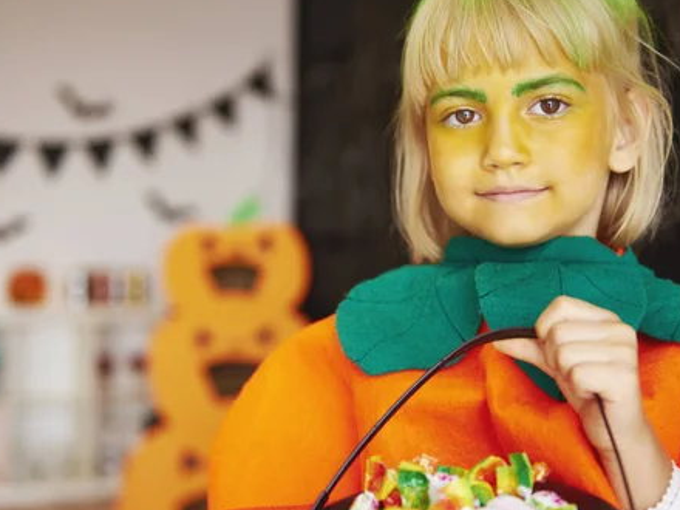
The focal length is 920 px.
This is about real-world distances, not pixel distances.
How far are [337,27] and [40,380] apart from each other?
2.17 meters

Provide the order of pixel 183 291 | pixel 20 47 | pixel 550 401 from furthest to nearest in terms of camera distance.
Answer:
pixel 20 47 → pixel 183 291 → pixel 550 401

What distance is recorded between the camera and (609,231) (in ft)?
2.73

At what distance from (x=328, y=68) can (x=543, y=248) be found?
3282mm

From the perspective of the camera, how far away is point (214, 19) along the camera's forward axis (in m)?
4.55

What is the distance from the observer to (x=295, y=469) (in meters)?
0.79

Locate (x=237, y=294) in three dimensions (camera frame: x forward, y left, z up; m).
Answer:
(3.16, 0.35, -0.14)

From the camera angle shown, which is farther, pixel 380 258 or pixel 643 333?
pixel 380 258

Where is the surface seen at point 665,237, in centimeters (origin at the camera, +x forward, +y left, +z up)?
(149, -53, 3)

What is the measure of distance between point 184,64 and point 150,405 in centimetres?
167

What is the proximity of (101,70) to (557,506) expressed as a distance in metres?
4.11

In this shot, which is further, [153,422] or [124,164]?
[124,164]

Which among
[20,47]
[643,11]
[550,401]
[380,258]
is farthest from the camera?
[20,47]

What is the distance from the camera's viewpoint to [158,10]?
445 cm

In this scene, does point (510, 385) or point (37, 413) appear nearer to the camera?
point (510, 385)

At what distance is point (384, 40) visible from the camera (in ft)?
9.54

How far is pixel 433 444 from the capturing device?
29.5 inches

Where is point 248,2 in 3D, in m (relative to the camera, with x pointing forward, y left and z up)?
(4.60, 0.46, 1.26)

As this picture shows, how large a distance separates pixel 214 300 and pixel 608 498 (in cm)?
253

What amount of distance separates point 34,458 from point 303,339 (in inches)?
152

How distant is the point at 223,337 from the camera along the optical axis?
308cm

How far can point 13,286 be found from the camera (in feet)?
13.7

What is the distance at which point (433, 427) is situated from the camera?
75 centimetres
